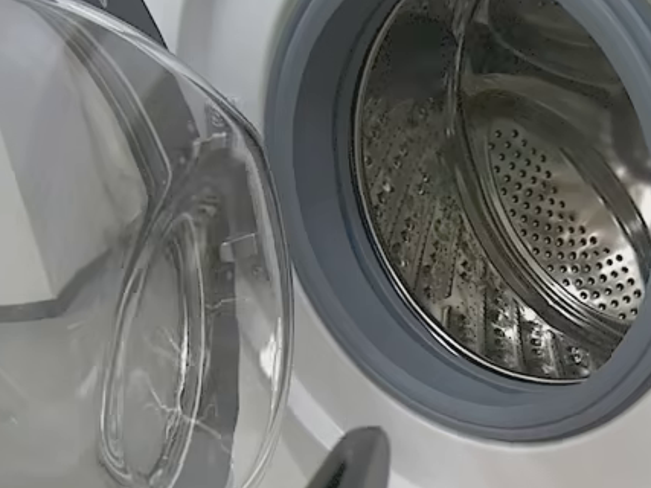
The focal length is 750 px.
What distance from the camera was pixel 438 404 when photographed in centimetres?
53.2

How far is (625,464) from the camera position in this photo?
0.428 m

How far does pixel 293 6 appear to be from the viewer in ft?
1.654

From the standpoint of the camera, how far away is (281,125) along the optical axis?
0.546m

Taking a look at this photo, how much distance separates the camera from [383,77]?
605 millimetres

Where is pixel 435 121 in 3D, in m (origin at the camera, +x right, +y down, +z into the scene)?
(0.108, -0.122, 0.757)

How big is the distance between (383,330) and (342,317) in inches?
1.32

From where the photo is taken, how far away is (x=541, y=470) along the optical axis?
47.7 cm

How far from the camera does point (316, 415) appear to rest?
612 mm

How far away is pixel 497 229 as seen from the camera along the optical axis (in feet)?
2.532

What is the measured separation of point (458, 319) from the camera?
0.642m

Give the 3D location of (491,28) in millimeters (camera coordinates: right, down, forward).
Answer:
(157, -207, 723)

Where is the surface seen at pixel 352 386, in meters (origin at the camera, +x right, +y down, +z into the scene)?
(0.020, 0.111, 0.586)
